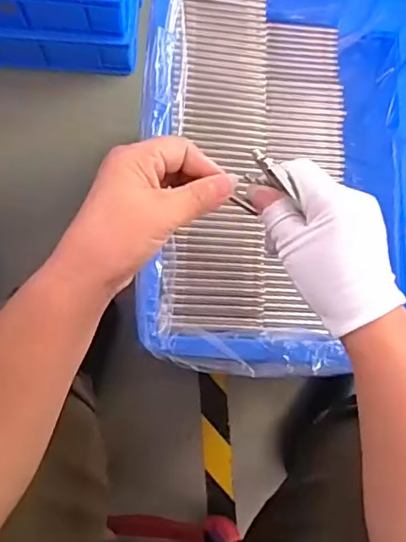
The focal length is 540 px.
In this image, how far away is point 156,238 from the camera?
33.6cm

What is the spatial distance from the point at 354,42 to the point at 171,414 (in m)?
0.59

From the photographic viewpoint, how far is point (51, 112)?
913 millimetres

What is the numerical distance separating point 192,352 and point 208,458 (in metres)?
0.44

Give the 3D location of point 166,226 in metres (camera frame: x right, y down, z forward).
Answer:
(-0.022, -0.028, 0.338)

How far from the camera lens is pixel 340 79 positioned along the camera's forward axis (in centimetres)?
62.2

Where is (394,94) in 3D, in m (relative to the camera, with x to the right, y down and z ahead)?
(0.230, -0.211, 0.615)

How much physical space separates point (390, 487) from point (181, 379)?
0.53 metres

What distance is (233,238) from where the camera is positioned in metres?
0.51

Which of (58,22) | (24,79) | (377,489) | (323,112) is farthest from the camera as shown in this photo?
(24,79)

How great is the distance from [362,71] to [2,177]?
592 mm

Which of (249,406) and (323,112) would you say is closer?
(323,112)

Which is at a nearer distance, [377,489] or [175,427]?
[377,489]

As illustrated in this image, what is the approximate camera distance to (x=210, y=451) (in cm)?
84.8

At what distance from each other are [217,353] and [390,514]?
0.18 metres

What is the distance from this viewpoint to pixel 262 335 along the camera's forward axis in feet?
1.56

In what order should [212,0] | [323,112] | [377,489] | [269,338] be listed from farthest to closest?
[323,112] > [212,0] > [269,338] > [377,489]

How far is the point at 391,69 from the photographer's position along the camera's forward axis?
2.040 feet

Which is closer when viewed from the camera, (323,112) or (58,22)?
(323,112)

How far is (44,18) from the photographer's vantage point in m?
0.82

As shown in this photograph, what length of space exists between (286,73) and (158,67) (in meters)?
0.18

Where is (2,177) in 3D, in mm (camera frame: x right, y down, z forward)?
(-323, -154, 899)

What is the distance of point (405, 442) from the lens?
33.5 centimetres
